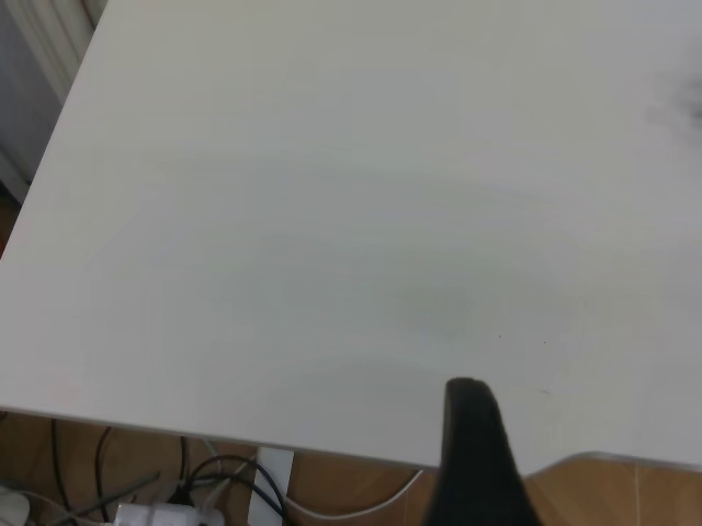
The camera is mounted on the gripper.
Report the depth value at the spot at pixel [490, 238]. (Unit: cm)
The camera is 52.8 cm from the spot at pixel [490, 238].

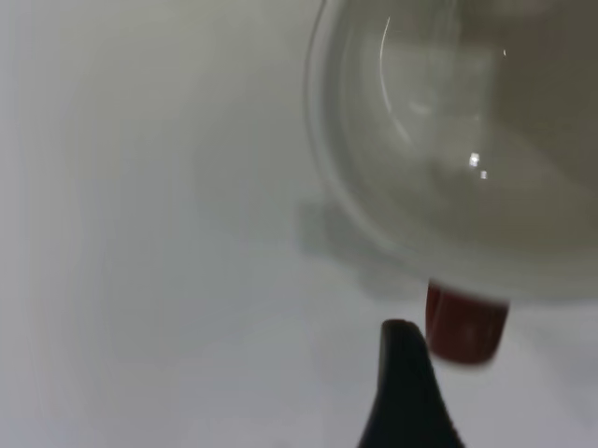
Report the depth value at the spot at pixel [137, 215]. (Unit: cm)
The camera is 24.9 cm from the spot at pixel [137, 215].

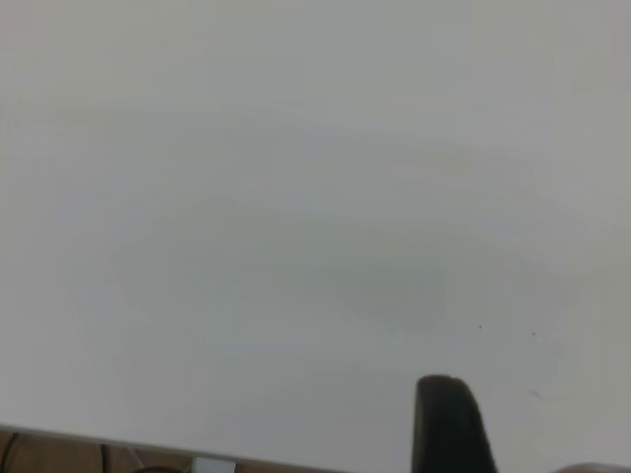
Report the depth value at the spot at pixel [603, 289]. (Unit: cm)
The camera is 49.9 cm from the spot at pixel [603, 289].

